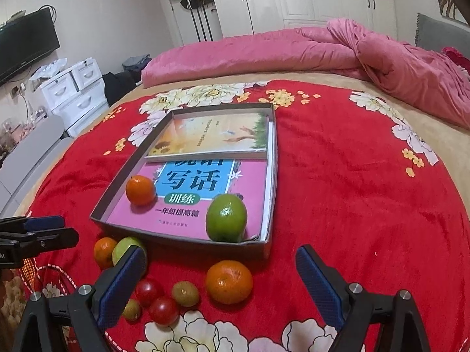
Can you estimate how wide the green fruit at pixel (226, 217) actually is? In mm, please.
38 mm.
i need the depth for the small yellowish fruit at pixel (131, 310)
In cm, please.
15.8 cm.
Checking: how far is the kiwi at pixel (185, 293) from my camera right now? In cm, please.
16.0 cm.
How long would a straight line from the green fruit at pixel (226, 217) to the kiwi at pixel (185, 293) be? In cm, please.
7.9 cm.
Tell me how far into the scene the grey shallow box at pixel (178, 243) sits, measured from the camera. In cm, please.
18.5 cm.
